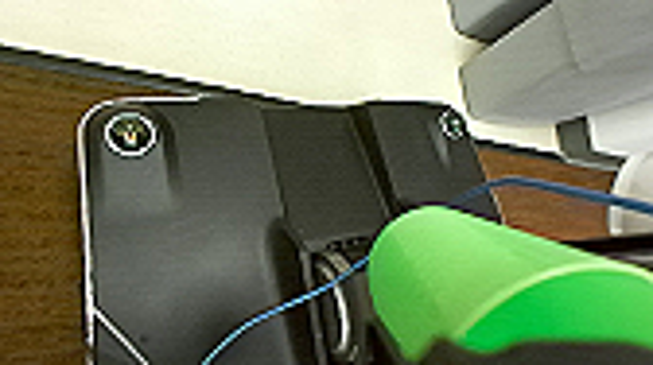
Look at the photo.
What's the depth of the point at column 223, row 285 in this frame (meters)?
0.408 m.

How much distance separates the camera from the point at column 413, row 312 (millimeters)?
144 mm.

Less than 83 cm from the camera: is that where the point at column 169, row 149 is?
Yep.

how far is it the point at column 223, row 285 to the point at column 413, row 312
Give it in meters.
0.313 m.

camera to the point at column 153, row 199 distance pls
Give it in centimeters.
41.2 cm.

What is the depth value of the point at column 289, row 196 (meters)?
0.512 m.

